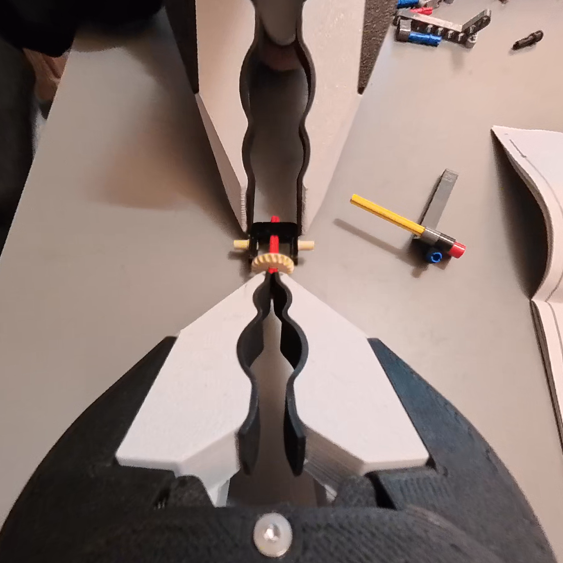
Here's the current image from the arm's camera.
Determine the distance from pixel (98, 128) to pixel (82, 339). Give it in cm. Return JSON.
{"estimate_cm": 13.0}
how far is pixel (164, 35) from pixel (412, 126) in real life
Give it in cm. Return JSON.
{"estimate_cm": 18.3}
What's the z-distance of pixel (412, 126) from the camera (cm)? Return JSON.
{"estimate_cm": 22.8}
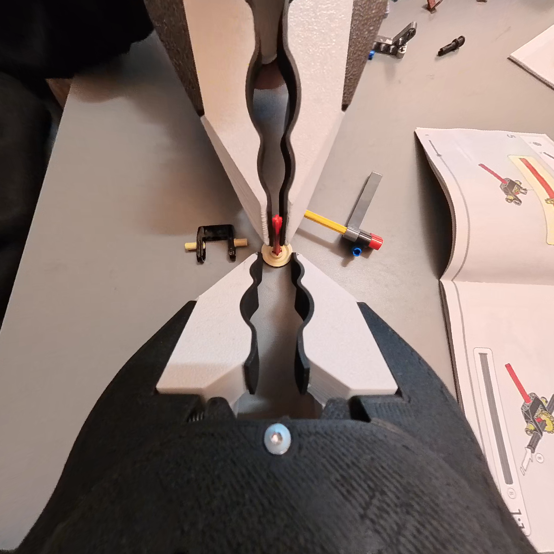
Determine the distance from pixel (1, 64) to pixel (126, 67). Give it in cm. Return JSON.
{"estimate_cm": 8.9}
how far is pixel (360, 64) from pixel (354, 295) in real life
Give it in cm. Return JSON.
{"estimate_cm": 11.3}
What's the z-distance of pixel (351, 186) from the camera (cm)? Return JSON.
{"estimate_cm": 17.2}
